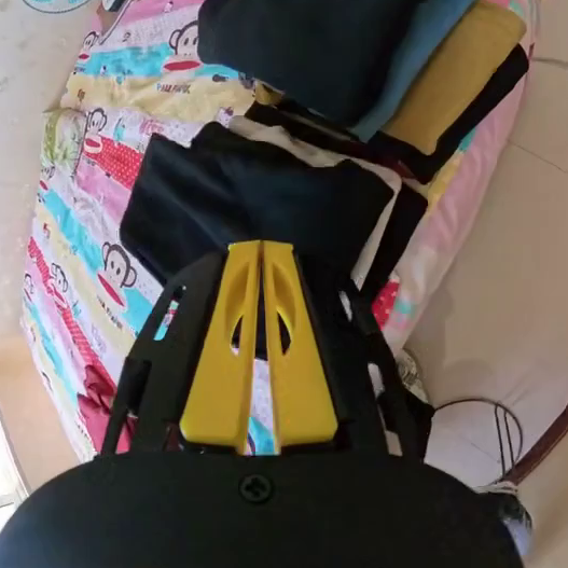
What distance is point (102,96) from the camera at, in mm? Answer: 769 millimeters
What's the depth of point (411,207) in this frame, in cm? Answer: 33.0 centimeters
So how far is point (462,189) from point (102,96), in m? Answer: 1.069 meters
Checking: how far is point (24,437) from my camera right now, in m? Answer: 1.178 meters
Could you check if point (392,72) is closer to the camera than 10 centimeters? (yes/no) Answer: No
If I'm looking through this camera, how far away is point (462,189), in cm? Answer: 34.3 centimeters
